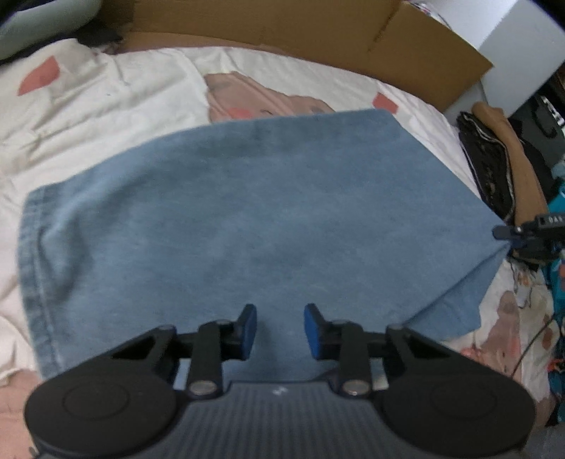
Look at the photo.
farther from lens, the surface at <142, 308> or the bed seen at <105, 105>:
the bed seen at <105, 105>
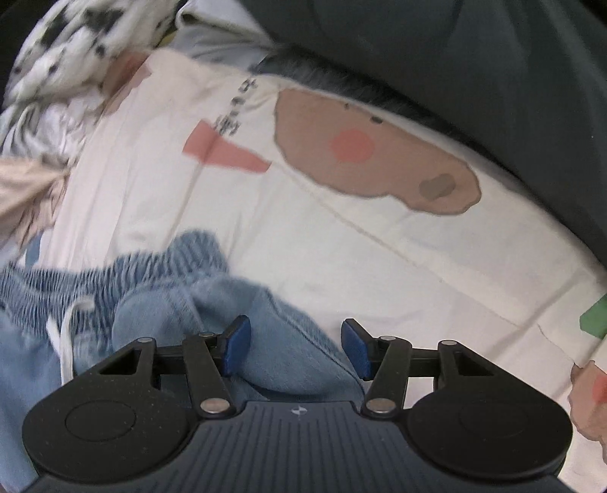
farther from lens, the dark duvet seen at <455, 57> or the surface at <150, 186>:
the surface at <150, 186>
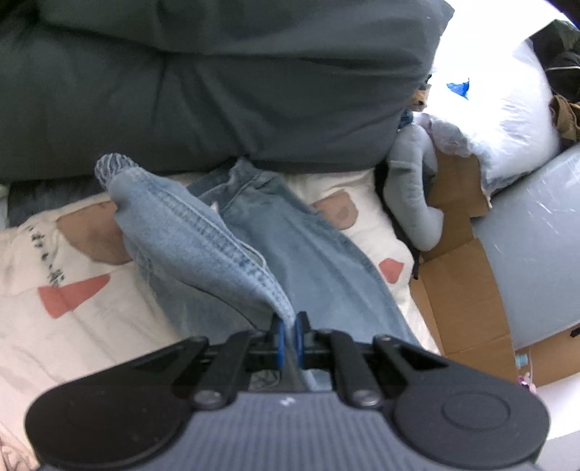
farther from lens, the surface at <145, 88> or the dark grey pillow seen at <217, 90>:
the dark grey pillow seen at <217, 90>
